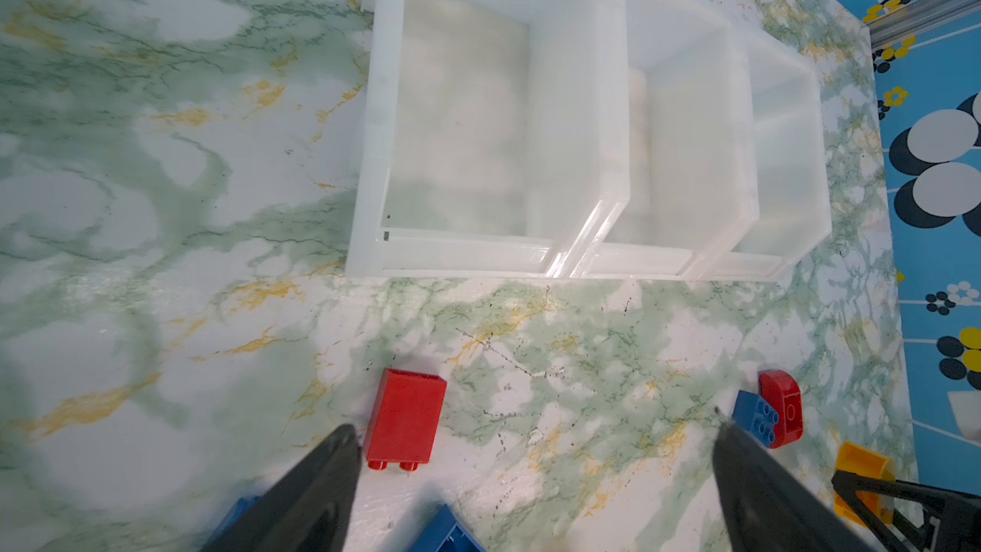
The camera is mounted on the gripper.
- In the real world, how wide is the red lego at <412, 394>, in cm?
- Somewhere near 3.4cm.
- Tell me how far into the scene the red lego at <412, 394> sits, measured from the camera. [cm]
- Looks like 20.2cm.
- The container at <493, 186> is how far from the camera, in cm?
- 25.2cm from the camera.
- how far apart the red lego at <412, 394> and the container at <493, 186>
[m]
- About 0.123m.
